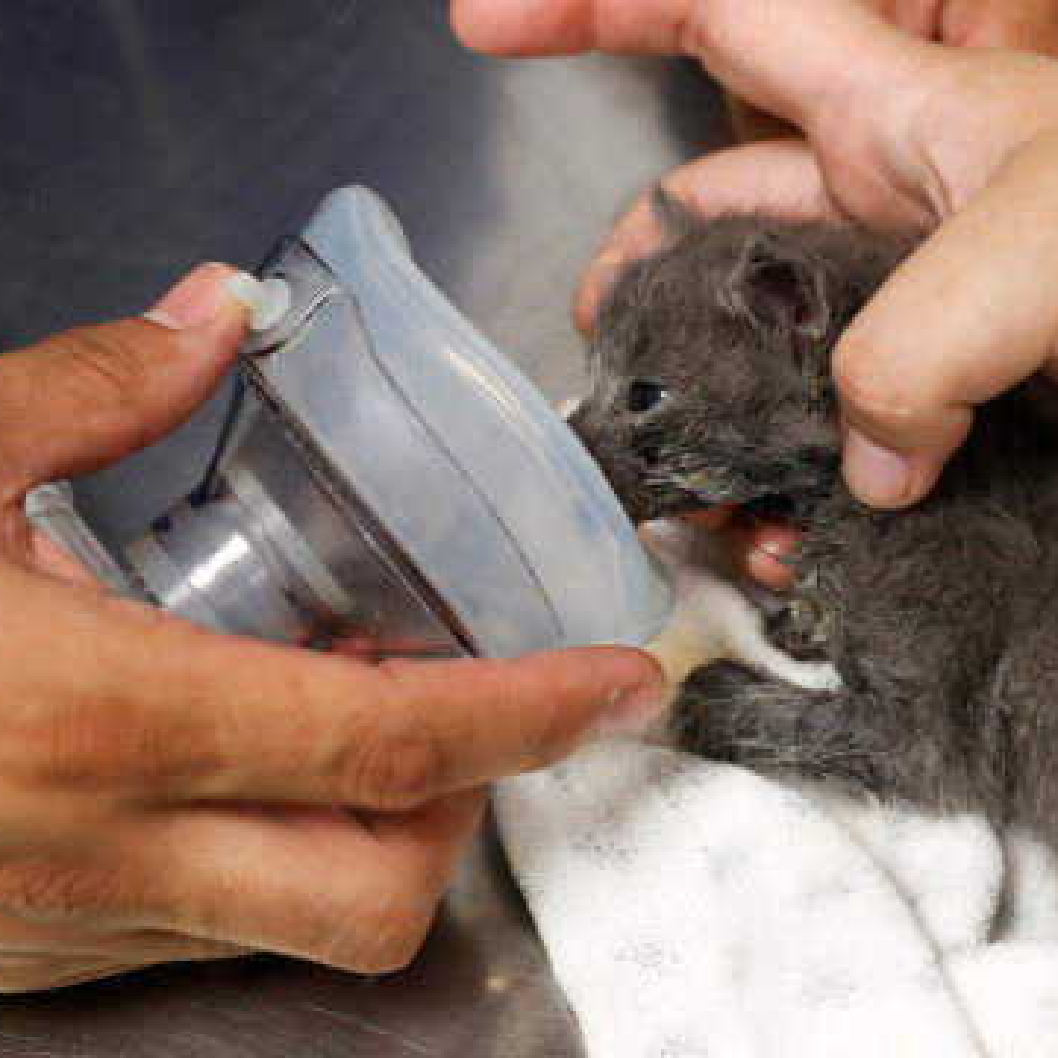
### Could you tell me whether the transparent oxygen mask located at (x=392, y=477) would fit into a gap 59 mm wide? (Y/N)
N.

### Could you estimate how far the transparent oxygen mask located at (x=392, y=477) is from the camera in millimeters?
343

